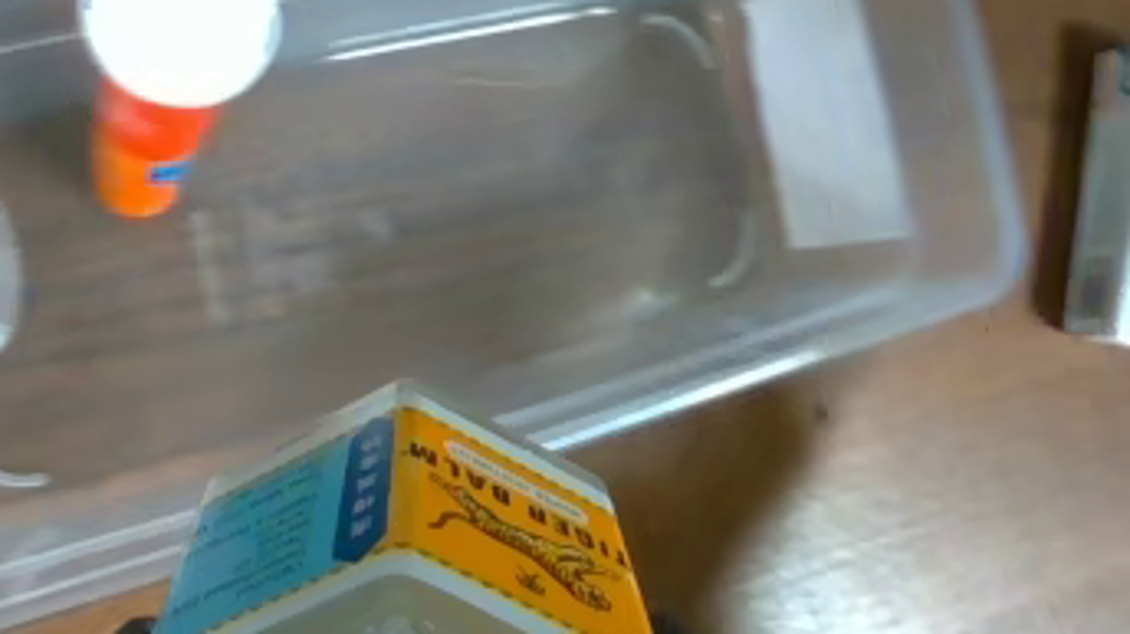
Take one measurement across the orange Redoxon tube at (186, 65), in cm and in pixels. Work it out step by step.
Real span ≈ 3.0 cm
Endpoints: (104, 73), (271, 57)
Span in pixels = sqrt((271 - 104)^2 + (73 - 57)^2) = 168 px
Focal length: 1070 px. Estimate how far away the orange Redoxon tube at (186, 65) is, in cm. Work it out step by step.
Depth = focal length * real span / span in pixels = 1070 * 3.0 / 168 = 19.1 cm
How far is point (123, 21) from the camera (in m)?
0.19
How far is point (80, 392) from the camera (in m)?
0.32
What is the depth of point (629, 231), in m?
0.38
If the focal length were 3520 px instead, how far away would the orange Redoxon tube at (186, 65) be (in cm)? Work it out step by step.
Depth = focal length * real span / span in pixels = 3520 * 3.0 / 168 = 62.9 cm
